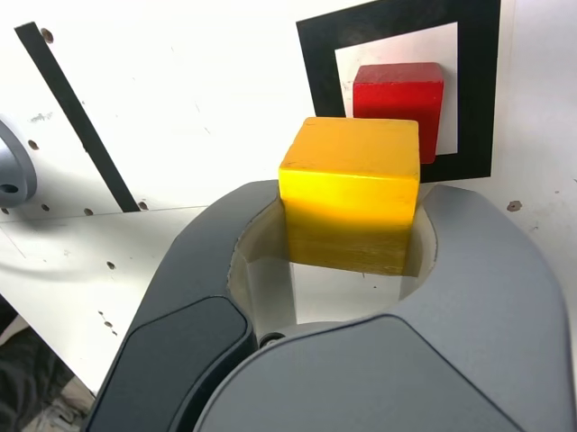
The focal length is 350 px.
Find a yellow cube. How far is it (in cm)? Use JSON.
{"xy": [349, 173], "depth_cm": 9.6}
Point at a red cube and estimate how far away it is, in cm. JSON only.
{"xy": [403, 90], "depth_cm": 15.7}
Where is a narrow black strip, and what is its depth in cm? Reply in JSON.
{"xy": [29, 33], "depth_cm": 23.4}
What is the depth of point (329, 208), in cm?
10.3
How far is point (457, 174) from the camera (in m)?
0.214
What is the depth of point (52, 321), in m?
0.472
